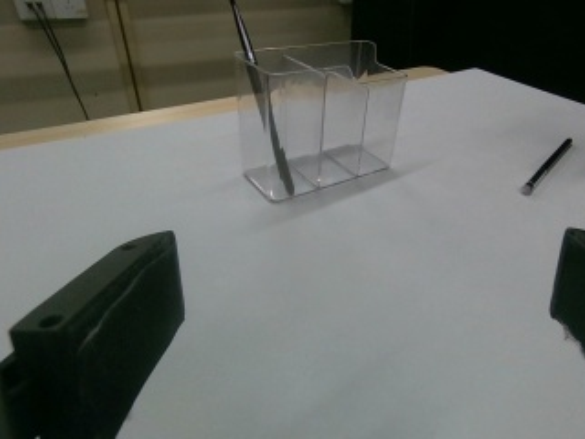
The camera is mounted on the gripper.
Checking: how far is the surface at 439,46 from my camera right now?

1335 millimetres, roughly.

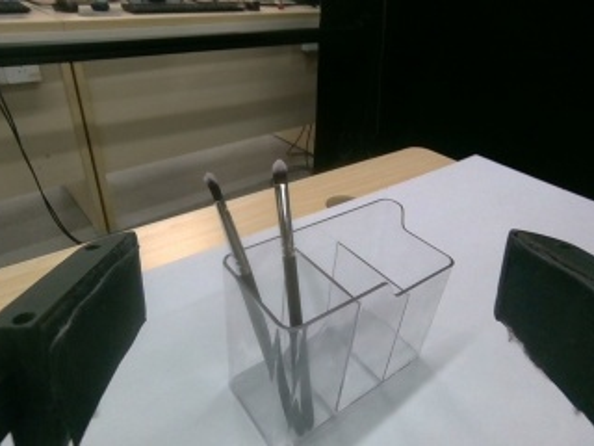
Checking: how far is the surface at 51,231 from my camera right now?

1441 millimetres, roughly.

